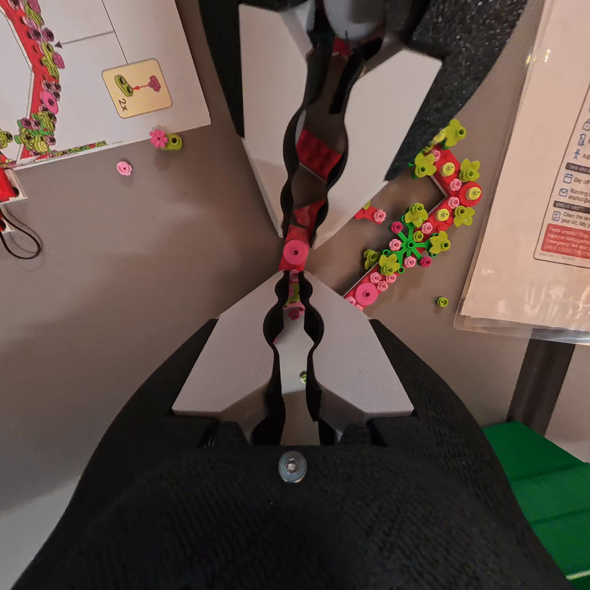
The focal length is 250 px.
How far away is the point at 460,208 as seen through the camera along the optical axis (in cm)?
16.8

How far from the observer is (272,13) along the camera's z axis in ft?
0.254

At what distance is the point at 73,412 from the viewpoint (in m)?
0.189

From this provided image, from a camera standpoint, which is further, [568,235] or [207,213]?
[568,235]

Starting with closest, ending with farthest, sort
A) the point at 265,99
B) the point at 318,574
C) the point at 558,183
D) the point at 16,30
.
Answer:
the point at 318,574 < the point at 265,99 < the point at 16,30 < the point at 558,183

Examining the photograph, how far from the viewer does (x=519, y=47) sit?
16.1cm

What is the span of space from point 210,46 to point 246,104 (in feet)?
0.063

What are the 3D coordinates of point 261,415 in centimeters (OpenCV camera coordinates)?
(-1.0, 3.6, 7.3)

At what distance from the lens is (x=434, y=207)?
0.180 meters

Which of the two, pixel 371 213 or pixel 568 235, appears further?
pixel 568 235

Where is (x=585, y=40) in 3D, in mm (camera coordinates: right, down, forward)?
(191, -168, 163)

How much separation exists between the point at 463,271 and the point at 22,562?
1.467ft

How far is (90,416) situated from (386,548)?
23.6 cm

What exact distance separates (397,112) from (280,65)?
0.146 feet

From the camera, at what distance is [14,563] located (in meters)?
0.215

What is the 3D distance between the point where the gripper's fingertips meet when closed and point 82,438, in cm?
21.4

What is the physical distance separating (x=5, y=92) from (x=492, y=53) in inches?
9.27

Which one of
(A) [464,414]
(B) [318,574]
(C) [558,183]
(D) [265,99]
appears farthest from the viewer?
(C) [558,183]

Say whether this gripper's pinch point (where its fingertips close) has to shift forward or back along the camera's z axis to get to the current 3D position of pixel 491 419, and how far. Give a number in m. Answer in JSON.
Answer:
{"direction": "forward", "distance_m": 0.077}

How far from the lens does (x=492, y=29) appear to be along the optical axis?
6.8 centimetres

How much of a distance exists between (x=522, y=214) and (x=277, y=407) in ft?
0.792

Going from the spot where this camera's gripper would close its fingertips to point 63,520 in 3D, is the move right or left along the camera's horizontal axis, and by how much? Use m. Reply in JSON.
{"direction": "left", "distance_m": 0.043}

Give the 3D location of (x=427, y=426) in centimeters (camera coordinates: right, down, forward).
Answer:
(3.3, 3.2, 6.1)

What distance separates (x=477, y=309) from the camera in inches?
7.84

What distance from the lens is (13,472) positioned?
0.196 metres

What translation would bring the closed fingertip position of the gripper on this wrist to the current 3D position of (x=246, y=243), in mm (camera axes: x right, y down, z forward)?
(-34, -22, 20)
